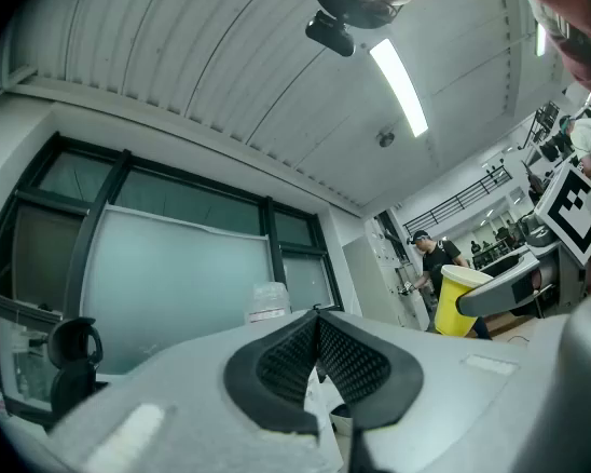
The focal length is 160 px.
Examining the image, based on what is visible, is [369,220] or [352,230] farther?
[369,220]

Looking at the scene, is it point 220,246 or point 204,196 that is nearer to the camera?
point 220,246

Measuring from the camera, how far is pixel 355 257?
2.043 meters

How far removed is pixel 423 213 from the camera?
6.571 metres

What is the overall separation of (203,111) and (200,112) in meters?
0.036

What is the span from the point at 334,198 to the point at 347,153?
0.842 meters

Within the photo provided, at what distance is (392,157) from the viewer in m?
2.124

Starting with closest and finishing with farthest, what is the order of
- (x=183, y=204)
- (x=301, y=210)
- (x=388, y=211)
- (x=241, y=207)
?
(x=183, y=204) → (x=241, y=207) → (x=301, y=210) → (x=388, y=211)

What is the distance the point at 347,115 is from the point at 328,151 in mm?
534

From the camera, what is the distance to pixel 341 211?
2.833 metres

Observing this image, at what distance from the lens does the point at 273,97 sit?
4.232 feet

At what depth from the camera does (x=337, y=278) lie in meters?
2.202

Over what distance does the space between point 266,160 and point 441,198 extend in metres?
8.336

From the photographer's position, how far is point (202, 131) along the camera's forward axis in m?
1.374

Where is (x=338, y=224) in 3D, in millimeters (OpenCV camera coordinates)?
(673, -198, 2507)

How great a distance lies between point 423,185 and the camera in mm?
2470

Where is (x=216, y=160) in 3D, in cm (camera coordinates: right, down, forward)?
(-82.3, -77.1, 151.3)

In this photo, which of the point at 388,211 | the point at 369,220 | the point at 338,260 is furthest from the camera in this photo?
the point at 388,211

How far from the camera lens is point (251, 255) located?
1.694 m

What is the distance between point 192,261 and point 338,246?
1804 mm

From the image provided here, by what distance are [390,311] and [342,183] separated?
2036 mm

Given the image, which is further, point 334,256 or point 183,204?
point 334,256

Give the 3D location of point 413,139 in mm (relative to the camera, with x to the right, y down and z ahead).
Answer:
(1719, -1449, 1826)
